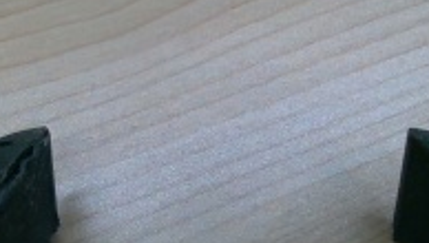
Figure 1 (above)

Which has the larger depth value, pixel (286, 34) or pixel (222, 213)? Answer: Pixel (286, 34) is more distant.
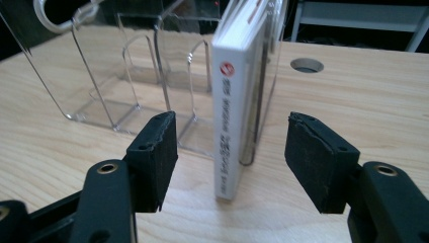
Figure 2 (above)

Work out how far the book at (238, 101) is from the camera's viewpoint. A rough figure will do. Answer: That's 125 mm.
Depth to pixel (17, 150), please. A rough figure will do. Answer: Approximately 242 mm.
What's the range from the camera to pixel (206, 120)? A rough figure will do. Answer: Pixel (206, 120) sits about 261 mm away.
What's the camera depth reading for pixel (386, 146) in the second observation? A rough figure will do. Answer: It's 217 mm away.
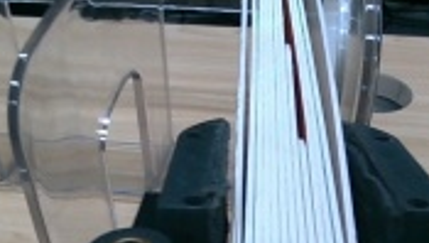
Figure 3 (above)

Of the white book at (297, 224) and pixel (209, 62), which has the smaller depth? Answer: The white book at (297, 224), it seems.
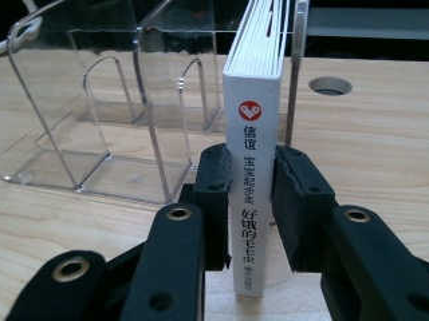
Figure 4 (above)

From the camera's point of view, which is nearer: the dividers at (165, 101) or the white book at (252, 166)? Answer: The nearer one is the white book.
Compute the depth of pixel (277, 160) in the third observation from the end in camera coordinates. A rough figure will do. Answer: It's 212 mm away.
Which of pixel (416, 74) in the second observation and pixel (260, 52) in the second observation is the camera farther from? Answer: My answer is pixel (416, 74) in the second observation.
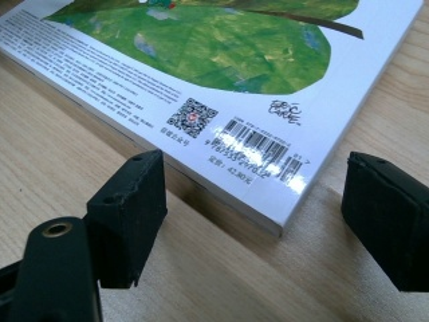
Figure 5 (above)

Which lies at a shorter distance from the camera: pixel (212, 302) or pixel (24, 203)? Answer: pixel (212, 302)
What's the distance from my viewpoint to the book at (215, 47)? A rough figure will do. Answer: Close to 115 mm.
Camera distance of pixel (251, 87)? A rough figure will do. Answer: Pixel (251, 87) sits about 100 mm away.
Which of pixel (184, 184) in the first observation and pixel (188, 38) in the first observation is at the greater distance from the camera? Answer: The farther one is pixel (188, 38) in the first observation.
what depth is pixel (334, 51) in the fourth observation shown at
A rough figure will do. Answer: It's 1733 mm away.
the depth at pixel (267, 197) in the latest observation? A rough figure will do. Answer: Pixel (267, 197) in the latest observation sits about 83 mm away.
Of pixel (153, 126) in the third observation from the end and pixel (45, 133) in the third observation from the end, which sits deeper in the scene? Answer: Pixel (153, 126) in the third observation from the end, by depth.
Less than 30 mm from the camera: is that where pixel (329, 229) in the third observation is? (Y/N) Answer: N.
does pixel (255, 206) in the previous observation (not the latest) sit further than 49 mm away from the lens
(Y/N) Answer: Y.
